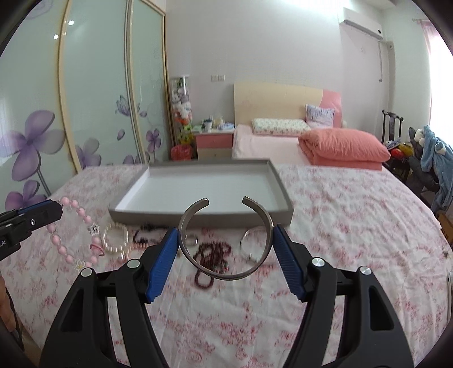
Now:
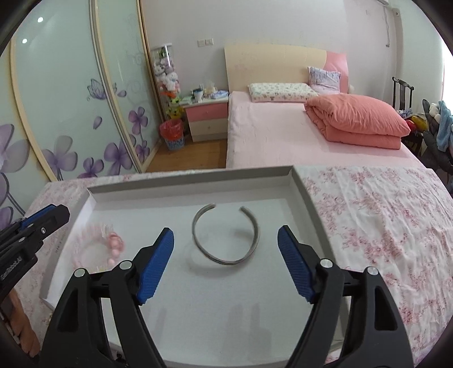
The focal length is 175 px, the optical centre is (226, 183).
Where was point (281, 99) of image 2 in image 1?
[279, 133]
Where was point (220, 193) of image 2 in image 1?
[231, 171]
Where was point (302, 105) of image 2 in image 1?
[297, 139]
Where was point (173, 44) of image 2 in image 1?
[190, 77]
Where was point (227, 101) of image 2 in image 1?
[232, 133]
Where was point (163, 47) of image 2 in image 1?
[181, 78]
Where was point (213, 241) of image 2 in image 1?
[227, 186]
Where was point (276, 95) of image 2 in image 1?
[275, 130]
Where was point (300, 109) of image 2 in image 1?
[294, 143]
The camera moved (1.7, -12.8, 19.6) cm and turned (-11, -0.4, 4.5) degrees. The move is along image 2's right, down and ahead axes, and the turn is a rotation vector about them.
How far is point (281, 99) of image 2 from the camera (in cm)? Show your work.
Match in image 1: (279, 133)
Lens distortion: too large to triangulate
Estimated depth ≈ 139.3 cm
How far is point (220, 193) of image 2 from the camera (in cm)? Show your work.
Match in image 1: (231, 171)
Lens distortion: small
Corrected for the turn = (231, 171) rotated by (11, 0.4, -4.5) degrees = (230, 136)
Disparity in y = 136 - 193 = -57 px
Pixels from centre = 136 - 183 = -47 px
Depth = (focal length × move down - pixels from centre × move ahead) / disparity = (175 × (-12.8) - (-47) × 19.6) / (-57) = (-2240 - (-921.2)) / (-57) = -1318.8 / (-57) = 23.1 cm
